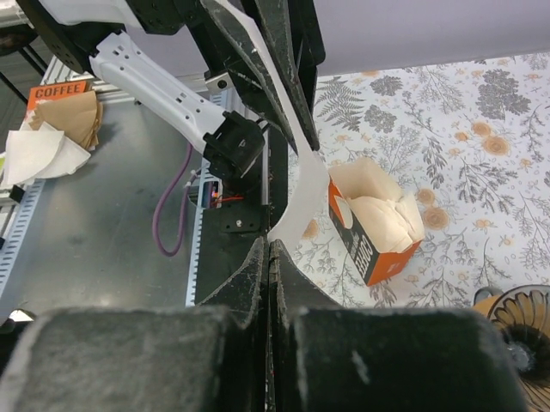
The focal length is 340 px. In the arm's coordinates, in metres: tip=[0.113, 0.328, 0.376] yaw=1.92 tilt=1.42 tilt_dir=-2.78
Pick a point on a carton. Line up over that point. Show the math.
Carton: pixel (376, 219)
Spot straight below the gripper: (307, 353)
Offset right in the picture ≈ 0.104 m
Offset up in the picture ≈ 0.144 m
Picture right, in the arm's axes = (cos(yaw), sin(yaw)) = (cos(1.92), sin(1.92)) = (-0.342, 0.940)
Picture up, in the arm's axes = (-sin(yaw), cos(yaw)) = (-0.940, -0.342)
Move = offset right × picture right + offset up × picture up = 0.104 × (-0.342, 0.940) + 0.144 × (-0.940, -0.342) = (-0.171, 0.049) m
Goal = tip + move = (0.113, 0.328) + (-0.171, 0.049) = (-0.058, 0.377) m
Length of the move = √((-0.171)² + 0.049²) = 0.178 m
Already lined up (within 0.02 m)? 0.178 ≥ 0.02, so no
